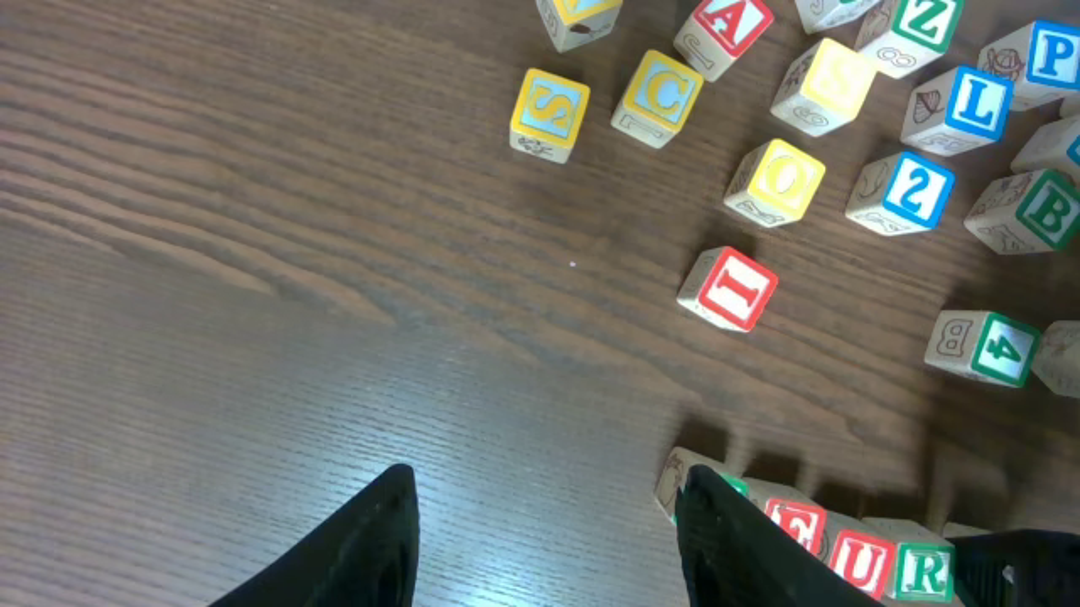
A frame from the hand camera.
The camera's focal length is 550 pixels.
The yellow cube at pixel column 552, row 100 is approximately 2.9 centimetres in width.
